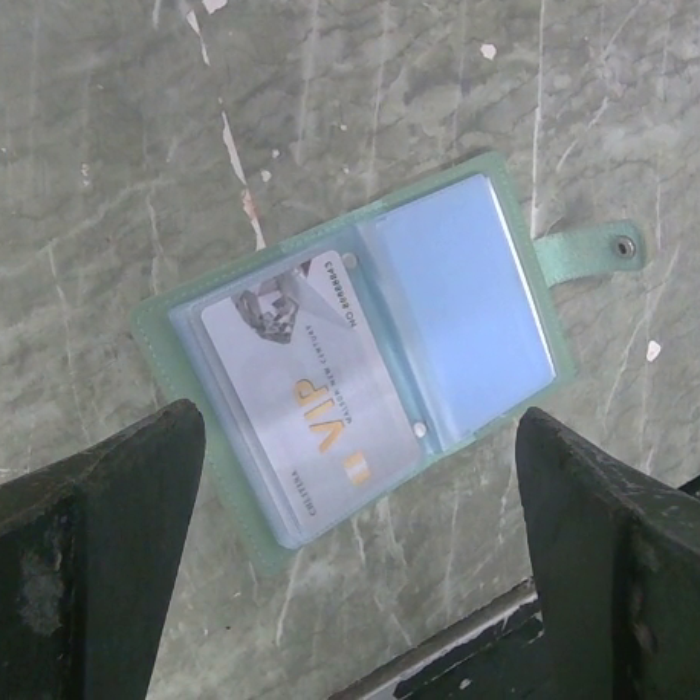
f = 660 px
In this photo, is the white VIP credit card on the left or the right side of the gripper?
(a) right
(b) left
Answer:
(b) left
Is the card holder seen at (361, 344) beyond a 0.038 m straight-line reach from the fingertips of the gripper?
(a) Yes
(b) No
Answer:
(a) Yes
